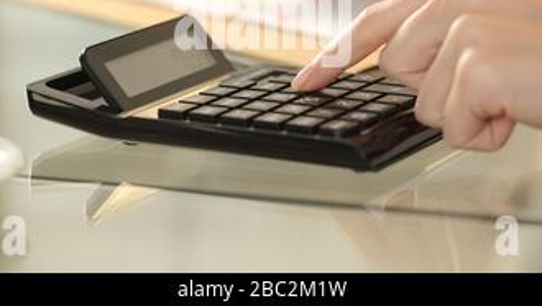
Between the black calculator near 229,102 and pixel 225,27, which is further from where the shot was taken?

Pixel 225,27.

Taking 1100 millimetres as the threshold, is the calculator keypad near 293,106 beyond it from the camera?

No.

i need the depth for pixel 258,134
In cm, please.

88.5 centimetres.

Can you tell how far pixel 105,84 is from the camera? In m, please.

0.913 metres.

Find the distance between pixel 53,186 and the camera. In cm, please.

88.0 centimetres.

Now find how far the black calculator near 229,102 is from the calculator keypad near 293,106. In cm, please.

2.7 centimetres.

